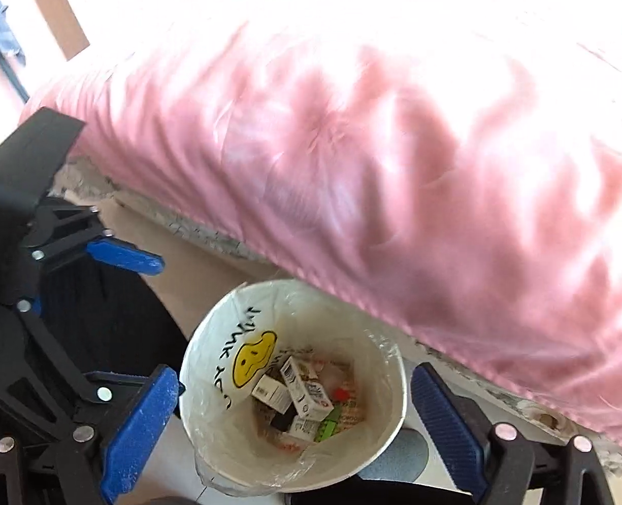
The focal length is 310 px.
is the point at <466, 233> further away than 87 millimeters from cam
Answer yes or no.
Yes
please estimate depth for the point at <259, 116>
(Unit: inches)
7.1 inches.
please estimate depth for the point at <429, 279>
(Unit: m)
Depth: 0.165 meters.
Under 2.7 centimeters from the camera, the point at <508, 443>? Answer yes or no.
No
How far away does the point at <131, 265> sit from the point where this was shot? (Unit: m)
Around 0.193 meters.
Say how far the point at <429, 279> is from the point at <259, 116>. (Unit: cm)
Close to 14.0 centimeters.
